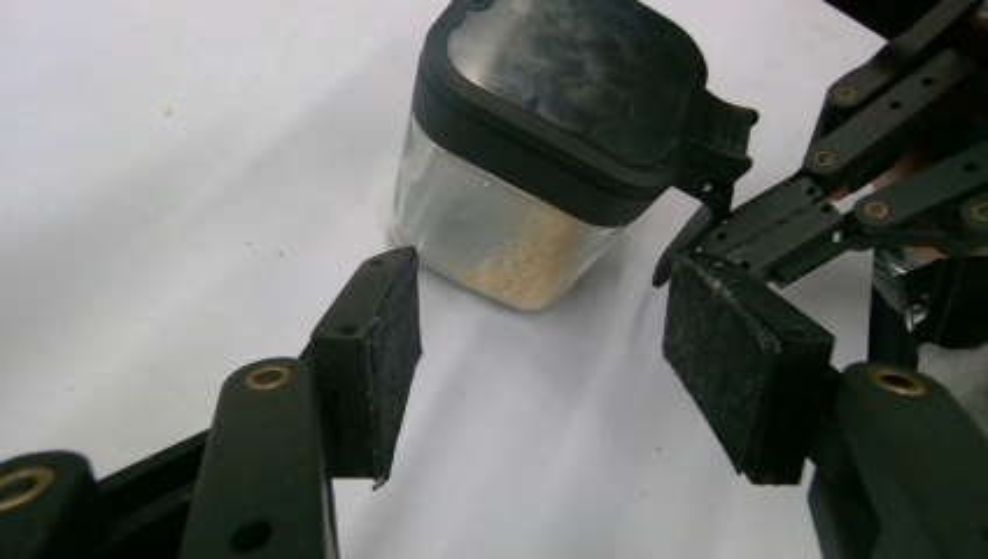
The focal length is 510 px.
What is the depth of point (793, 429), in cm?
7.3
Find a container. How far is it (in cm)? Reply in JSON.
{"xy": [567, 122], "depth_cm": 12.7}
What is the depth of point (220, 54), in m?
0.212
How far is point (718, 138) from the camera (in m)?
0.144
